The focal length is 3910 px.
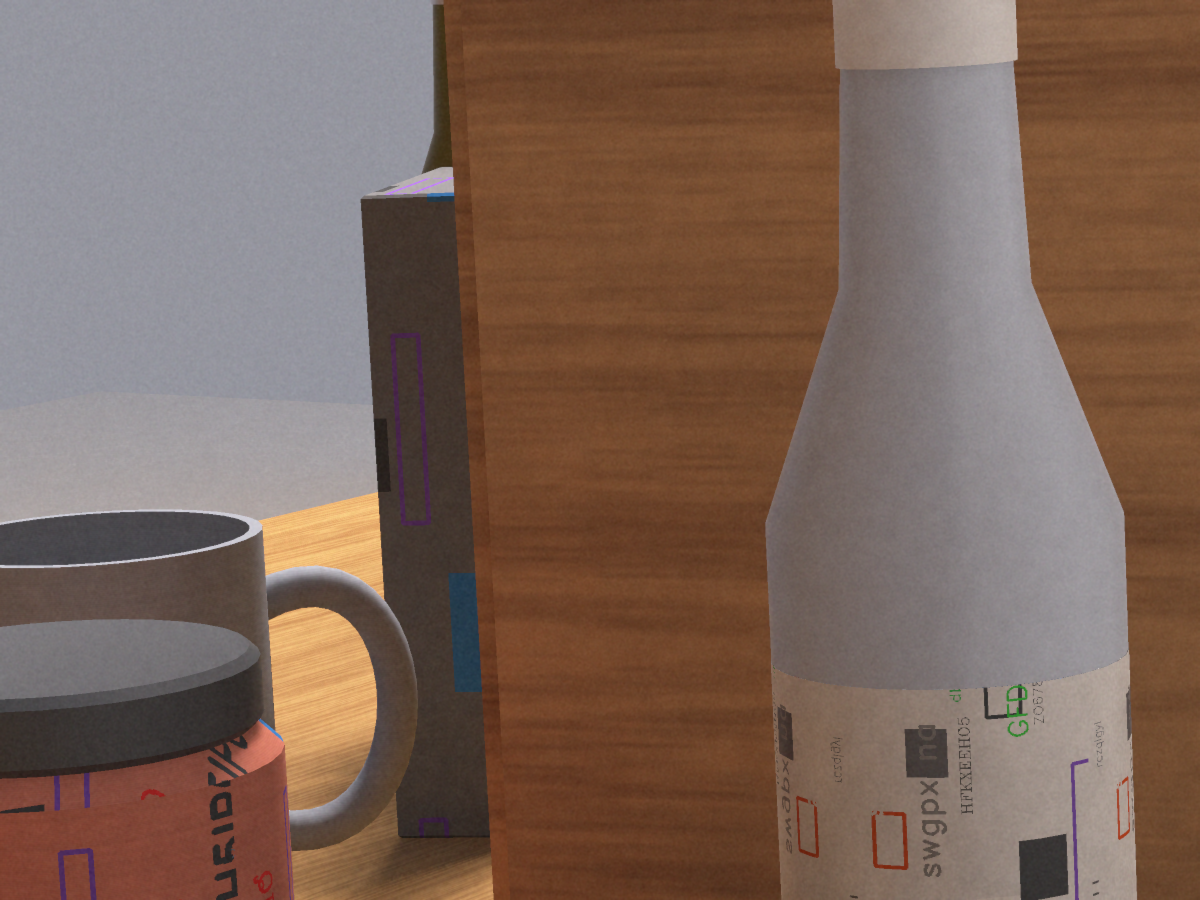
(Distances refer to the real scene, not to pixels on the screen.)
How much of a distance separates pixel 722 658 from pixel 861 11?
203 millimetres

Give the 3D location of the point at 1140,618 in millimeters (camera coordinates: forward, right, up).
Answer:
(768, 106, -33)

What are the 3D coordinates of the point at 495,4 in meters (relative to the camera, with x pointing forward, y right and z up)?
(0.796, -0.021, 0.091)

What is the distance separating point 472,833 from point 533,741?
213 millimetres

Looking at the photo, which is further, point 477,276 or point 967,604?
point 477,276

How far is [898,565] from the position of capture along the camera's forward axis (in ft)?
2.062

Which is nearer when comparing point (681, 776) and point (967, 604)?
point (967, 604)

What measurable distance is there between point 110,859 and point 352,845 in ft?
1.028

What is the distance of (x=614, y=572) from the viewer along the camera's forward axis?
2.644 ft

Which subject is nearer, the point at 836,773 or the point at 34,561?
the point at 836,773

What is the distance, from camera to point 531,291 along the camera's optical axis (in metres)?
0.803

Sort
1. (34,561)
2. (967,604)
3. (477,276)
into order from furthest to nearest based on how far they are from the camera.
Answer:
(34,561) > (477,276) > (967,604)

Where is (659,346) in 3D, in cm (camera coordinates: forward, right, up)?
(79.5, 1.2, 2.1)

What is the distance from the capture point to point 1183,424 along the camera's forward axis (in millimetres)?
759

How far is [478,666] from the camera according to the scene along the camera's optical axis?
3.345 feet

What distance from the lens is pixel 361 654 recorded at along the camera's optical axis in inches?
50.53

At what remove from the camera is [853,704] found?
636 millimetres

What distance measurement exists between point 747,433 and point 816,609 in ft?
0.510

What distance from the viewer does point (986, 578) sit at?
2.058ft

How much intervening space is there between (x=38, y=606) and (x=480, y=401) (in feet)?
0.430

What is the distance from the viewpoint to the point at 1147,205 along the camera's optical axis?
0.755 m

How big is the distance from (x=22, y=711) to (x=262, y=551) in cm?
21.0

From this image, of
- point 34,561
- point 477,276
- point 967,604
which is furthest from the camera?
point 34,561
